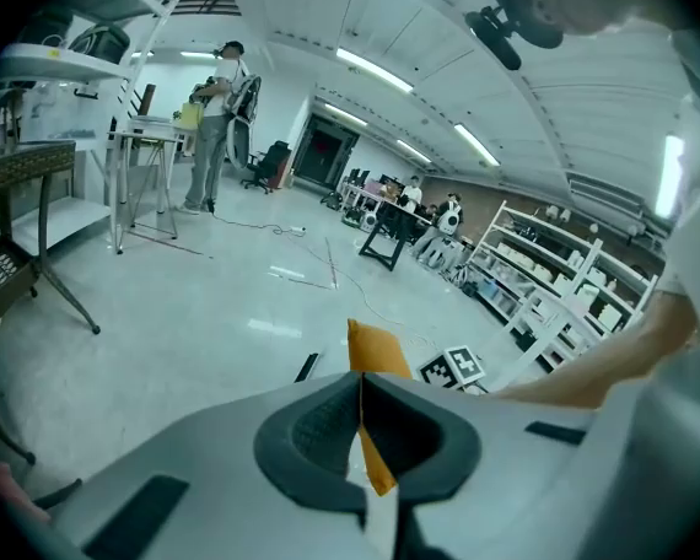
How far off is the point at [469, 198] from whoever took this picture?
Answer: 443.8 cm.
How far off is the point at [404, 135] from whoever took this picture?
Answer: 446.1 cm.
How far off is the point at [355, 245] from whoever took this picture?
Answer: 270.5 cm.
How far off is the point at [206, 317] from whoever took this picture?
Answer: 73.3 cm.
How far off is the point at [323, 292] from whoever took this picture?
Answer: 130.8 cm.
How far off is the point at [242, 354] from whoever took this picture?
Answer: 67.8 cm.
